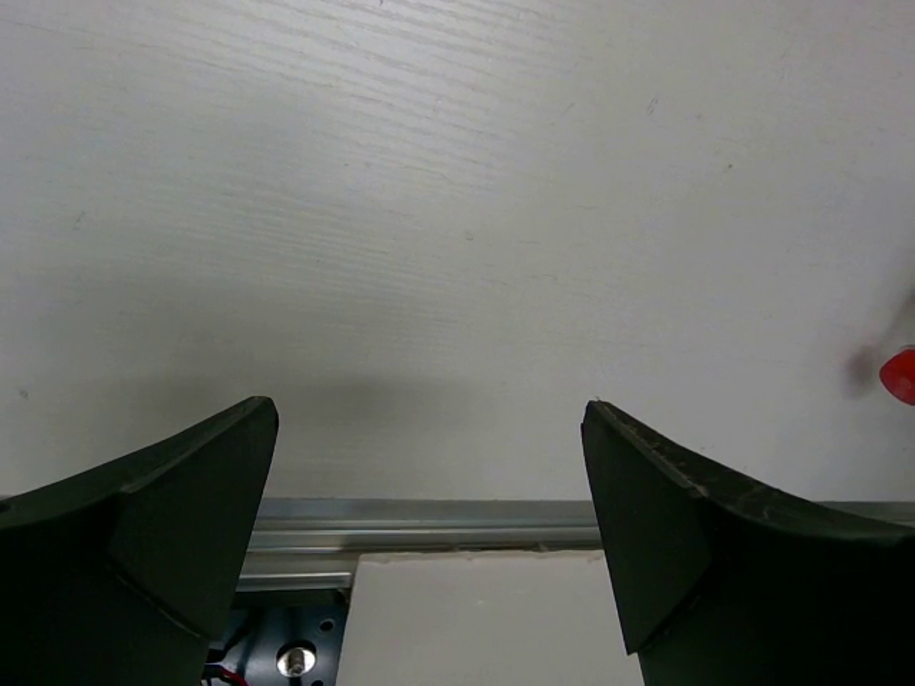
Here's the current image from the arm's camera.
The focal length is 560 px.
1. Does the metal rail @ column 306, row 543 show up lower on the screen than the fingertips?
Yes.
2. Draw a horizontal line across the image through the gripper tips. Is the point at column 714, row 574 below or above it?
In the image, the point at column 714, row 574 is below the gripper tips.
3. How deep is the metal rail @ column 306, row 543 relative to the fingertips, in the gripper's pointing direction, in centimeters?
Roughly 2.0 cm ahead of the tips.
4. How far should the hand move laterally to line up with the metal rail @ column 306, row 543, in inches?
About 2.6 in left, I think.
